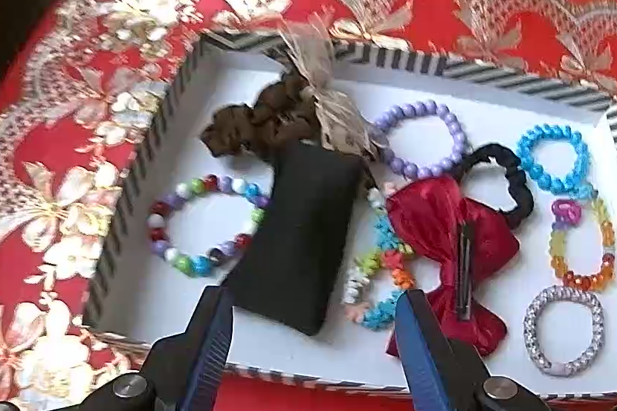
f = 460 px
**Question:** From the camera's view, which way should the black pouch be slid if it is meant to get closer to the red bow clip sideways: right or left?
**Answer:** right

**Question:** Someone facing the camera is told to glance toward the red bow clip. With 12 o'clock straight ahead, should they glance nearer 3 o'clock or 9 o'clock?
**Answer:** 9 o'clock

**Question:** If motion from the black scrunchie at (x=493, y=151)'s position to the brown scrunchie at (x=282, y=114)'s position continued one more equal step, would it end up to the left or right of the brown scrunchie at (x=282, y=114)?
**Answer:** left

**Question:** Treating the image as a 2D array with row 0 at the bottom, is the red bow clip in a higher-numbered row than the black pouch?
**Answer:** yes

